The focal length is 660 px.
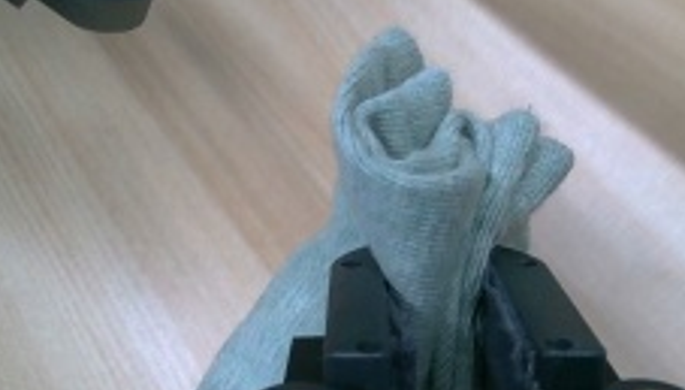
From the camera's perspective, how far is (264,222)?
174 mm

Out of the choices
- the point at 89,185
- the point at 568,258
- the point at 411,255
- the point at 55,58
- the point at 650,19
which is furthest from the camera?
the point at 55,58

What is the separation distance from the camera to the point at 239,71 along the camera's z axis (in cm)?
19.9

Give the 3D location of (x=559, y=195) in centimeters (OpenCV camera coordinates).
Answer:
(5.2, 0.0, 15.6)

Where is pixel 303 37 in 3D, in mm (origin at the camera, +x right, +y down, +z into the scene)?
(-11, -46, 198)

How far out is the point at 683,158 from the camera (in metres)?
0.152

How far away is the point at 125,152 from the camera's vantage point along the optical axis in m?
0.197

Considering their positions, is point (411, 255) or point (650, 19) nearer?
point (411, 255)

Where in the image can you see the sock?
[433, 149]

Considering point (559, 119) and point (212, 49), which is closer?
point (559, 119)

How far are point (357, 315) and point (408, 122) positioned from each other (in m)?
0.029

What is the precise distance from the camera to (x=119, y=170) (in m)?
0.195

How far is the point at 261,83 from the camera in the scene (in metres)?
0.195

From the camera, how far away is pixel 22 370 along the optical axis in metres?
0.174

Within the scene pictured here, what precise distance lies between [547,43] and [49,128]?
0.491ft

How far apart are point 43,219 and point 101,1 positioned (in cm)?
9.4

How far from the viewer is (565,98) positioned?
167 millimetres

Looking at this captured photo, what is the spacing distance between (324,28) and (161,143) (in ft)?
0.190
